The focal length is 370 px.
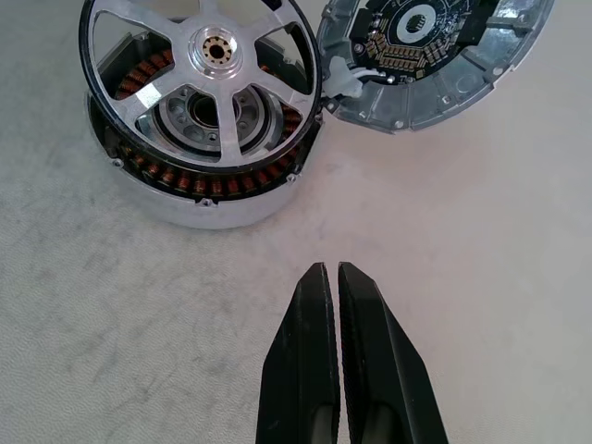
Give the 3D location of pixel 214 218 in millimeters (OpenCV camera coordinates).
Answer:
(-30, -1, 143)

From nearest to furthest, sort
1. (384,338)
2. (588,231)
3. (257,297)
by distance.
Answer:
(384,338) → (257,297) → (588,231)

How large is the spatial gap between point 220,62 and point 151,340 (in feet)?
0.342

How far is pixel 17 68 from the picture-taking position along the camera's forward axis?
0.165 metres

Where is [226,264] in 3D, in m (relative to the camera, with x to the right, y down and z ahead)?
(-0.027, 0.018, 0.154)

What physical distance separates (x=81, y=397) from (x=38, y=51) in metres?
0.156

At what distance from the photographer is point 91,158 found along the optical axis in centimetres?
15.6

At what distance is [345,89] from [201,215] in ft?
0.257

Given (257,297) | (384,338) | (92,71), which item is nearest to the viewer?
(384,338)

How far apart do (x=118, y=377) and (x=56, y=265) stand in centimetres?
4.8

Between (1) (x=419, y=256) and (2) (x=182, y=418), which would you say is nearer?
(2) (x=182, y=418)

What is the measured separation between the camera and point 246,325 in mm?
145

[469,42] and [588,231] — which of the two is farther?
[588,231]

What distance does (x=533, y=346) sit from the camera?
0.571ft

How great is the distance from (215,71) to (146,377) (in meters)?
0.111

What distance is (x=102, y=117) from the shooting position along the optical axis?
135 mm

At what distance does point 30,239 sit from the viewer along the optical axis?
5.41 inches

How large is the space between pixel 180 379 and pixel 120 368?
2.1 centimetres

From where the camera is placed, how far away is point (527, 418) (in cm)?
15.6

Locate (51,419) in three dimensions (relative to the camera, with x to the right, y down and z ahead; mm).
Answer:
(-77, 64, 117)

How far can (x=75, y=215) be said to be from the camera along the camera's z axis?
0.477ft

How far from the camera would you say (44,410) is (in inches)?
4.63

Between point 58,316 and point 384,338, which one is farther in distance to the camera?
point 58,316
